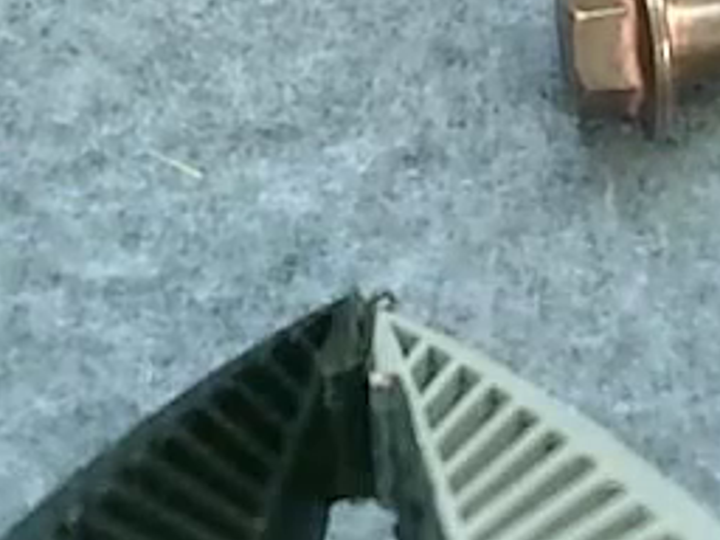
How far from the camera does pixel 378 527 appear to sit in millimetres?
143

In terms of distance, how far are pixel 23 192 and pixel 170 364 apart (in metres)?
0.027

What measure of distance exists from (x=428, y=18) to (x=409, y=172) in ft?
0.058

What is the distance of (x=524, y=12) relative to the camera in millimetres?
140

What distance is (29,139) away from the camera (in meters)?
0.150

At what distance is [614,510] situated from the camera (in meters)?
0.100

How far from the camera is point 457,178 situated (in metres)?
0.141

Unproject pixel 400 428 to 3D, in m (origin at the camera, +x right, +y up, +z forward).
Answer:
(0.004, -0.014, 0.116)

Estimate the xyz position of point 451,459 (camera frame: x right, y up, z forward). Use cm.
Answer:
(0.8, -1.6, 10.7)

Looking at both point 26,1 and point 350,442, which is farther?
point 26,1

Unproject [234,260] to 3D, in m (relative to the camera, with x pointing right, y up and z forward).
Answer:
(-0.014, 0.001, 0.146)

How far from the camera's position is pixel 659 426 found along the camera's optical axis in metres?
0.137

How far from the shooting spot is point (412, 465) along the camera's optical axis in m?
0.111

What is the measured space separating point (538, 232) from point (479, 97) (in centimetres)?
1.7

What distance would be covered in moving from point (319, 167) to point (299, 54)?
0.013 metres

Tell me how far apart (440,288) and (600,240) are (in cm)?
1.9

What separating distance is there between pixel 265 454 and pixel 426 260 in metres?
0.039

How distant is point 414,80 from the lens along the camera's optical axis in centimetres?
14.2

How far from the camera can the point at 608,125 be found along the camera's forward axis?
13.8cm
